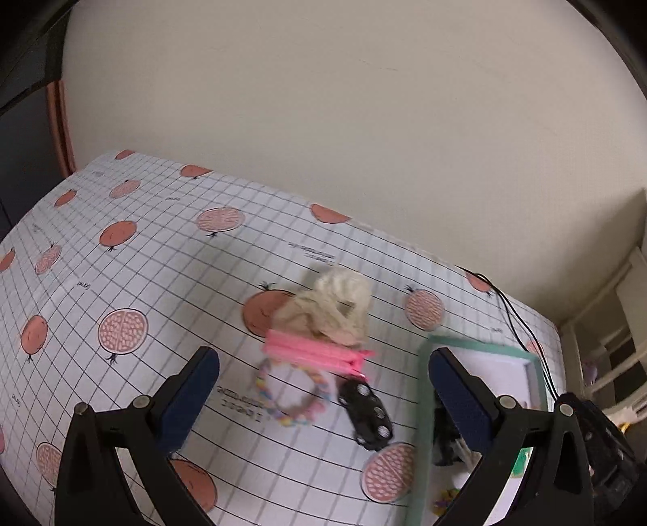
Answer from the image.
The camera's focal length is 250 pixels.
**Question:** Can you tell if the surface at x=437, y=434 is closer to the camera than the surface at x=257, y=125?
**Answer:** Yes

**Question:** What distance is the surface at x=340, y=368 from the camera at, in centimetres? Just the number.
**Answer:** 21.4

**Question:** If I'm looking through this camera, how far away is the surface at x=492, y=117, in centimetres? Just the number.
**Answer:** 24.6

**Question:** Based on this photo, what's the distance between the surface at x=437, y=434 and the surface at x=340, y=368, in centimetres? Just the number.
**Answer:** 12.6

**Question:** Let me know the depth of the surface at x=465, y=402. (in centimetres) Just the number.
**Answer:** 7.2

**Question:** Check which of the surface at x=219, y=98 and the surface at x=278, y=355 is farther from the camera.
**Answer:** surface at x=219, y=98

